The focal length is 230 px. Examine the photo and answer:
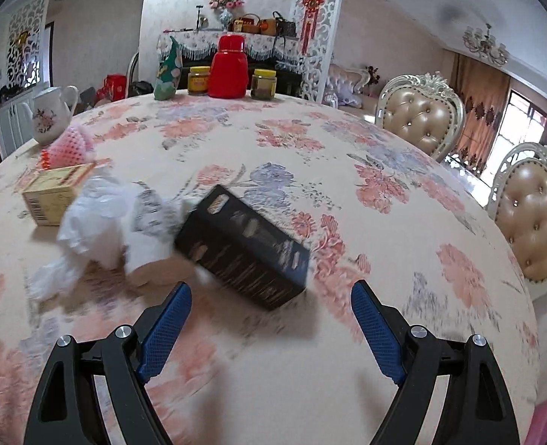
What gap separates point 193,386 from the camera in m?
0.111

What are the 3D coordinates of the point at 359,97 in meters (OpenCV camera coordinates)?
(1.215, -1.773, 2.793)

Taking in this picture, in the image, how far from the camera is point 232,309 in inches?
6.29

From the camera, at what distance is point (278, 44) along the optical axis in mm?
2044

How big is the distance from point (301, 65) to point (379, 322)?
284.6 centimetres

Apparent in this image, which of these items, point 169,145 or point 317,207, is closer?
point 317,207

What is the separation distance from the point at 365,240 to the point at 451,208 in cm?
26.4

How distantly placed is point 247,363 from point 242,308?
0.141 ft

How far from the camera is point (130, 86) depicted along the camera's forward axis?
6.194 feet

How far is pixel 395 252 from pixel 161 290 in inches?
9.18

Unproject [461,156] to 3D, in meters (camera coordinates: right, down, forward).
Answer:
(4.035, -1.436, 3.609)

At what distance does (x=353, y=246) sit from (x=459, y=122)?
1.055 metres

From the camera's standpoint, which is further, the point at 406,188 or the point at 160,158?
the point at 406,188

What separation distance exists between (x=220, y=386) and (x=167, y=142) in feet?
1.279

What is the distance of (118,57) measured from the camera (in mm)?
2023

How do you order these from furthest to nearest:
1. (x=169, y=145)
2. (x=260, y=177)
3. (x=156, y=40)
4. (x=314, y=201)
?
(x=156, y=40), (x=169, y=145), (x=260, y=177), (x=314, y=201)

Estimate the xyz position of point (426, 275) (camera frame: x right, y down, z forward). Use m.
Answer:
(0.166, 0.057, 0.207)

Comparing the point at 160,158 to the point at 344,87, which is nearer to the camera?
the point at 160,158

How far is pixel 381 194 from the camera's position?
1.071 feet

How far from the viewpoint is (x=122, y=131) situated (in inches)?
16.17

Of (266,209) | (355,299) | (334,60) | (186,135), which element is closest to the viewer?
(355,299)

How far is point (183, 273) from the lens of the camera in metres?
0.157

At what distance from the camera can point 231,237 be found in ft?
0.427
